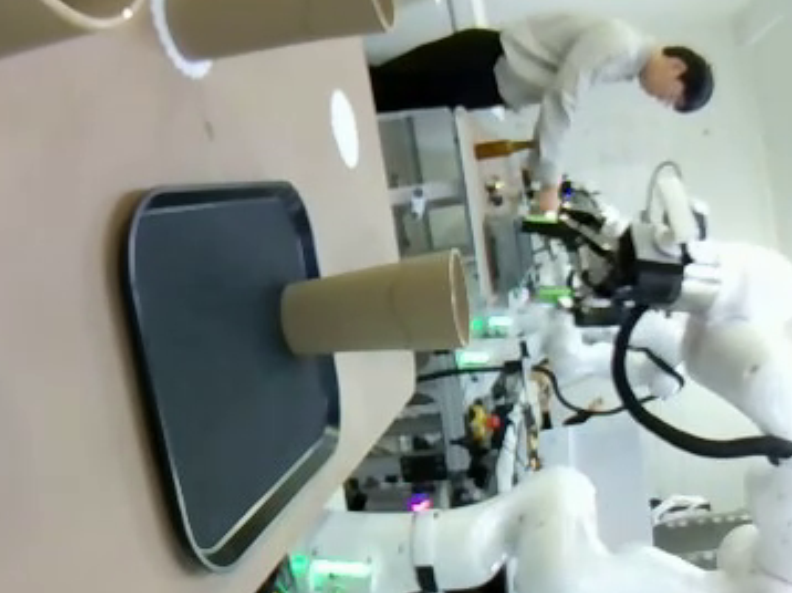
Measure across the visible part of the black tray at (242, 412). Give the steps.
Actual size ≈ 26.2 cm
Opposite edges: (204, 186), (263, 528)
Apparent size = sqrt((263 - 204)^2 + (528 - 186)^2) = 347 px
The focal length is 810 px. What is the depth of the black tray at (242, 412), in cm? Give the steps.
Distance = focal length * actual size / apparent size = 810 * 26.2 / 347 = 61.2 cm
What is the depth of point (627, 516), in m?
2.42
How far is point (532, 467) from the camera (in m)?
2.77
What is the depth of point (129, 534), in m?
0.46
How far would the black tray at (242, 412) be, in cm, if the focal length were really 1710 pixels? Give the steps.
Distance = focal length * actual size / apparent size = 1710 * 26.2 / 347 = 129.1 cm
